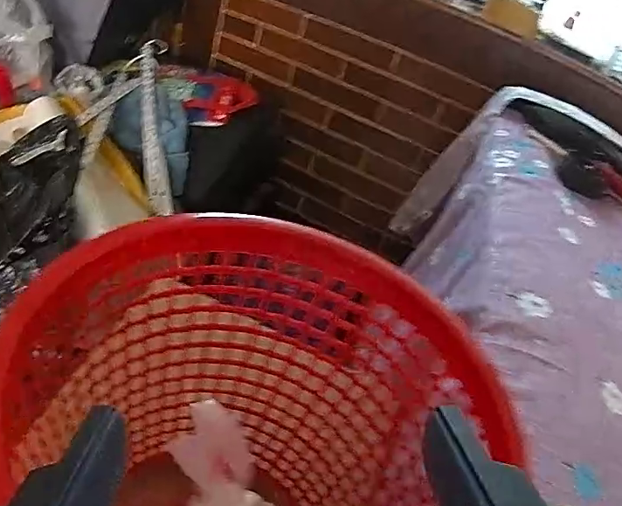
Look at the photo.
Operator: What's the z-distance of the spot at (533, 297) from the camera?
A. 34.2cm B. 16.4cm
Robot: A.
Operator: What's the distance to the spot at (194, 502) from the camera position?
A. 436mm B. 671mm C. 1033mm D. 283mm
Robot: D.
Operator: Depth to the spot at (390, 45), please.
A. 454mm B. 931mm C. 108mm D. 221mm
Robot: B.
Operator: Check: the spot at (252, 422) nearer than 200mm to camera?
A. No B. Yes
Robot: A.
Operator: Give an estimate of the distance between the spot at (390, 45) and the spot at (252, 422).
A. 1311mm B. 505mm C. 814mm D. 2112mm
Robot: C.
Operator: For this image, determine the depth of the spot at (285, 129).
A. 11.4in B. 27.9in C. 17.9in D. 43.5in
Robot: D.
